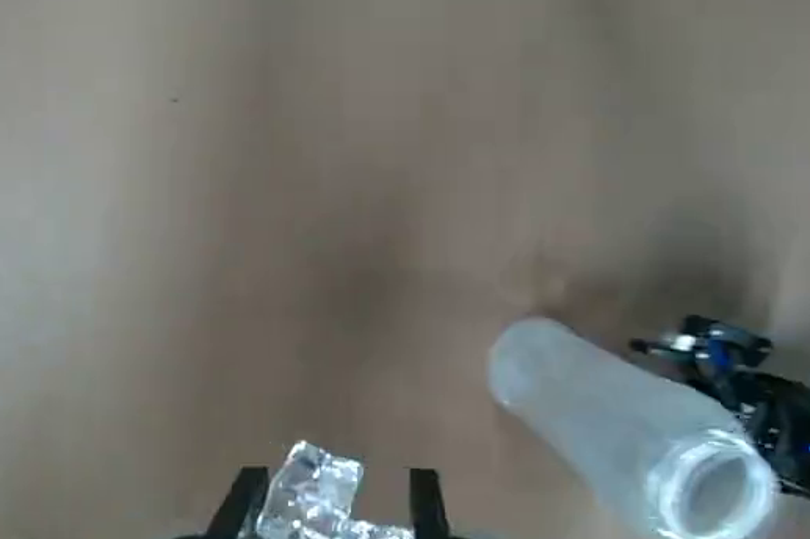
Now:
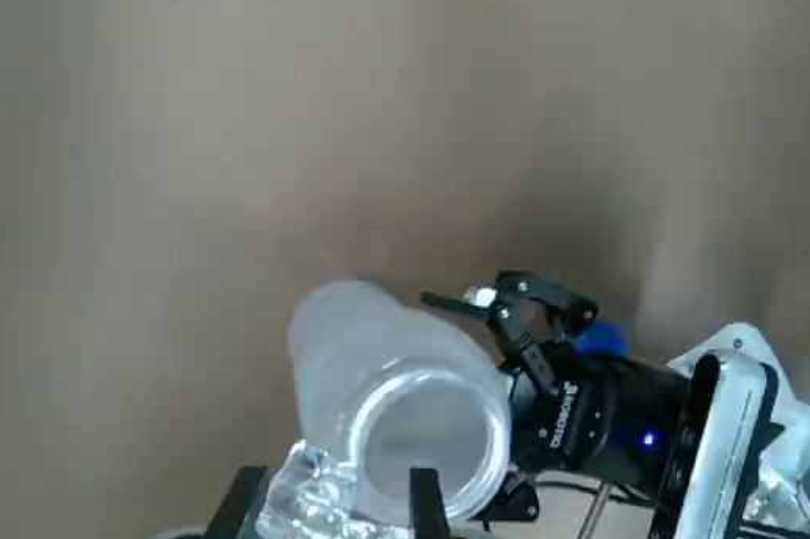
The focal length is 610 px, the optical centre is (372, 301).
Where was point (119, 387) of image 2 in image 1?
[349, 416]
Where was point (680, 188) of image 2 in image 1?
[807, 220]
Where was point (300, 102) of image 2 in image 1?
[493, 170]
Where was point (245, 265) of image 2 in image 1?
[448, 310]
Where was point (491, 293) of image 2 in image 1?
[690, 339]
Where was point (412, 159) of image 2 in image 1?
[585, 211]
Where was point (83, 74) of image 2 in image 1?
[316, 159]
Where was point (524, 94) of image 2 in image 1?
[678, 149]
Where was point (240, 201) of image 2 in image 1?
[444, 257]
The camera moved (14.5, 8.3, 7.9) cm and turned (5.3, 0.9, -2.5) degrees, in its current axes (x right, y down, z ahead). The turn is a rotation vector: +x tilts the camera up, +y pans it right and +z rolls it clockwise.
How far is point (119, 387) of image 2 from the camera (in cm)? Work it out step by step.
In image 1: (349, 416)
Lens distortion: small
Corrected for the turn = (349, 416) rotated by (-5.3, -0.9, 2.5) degrees = (332, 474)
Disparity in x = 332 - 119 = 213 px
Pixels from centre = 332 - 372 = -40 px
Depth = (focal length × move right - pixels from centre × move ahead) / disparity = (610 × 14.5 - (-40) × 7.9) / 213 = (8845 - (-316)) / 213 = 9161 / 213 = 43.0 cm
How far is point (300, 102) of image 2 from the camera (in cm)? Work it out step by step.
In image 1: (493, 170)
Lens distortion: small
Corrected for the turn = (493, 170) rotated by (-5.3, -0.9, 2.5) degrees = (486, 233)
Disparity in x = 486 - 300 = 186 px
Pixels from centre = 486 - 372 = 114 px
Depth = (focal length × move right - pixels from centre × move ahead) / disparity = (610 × 14.5 - 114 × 7.9) / 186 = (8845 - 900.6) / 186 = 7944.4 / 186 = 42.7 cm
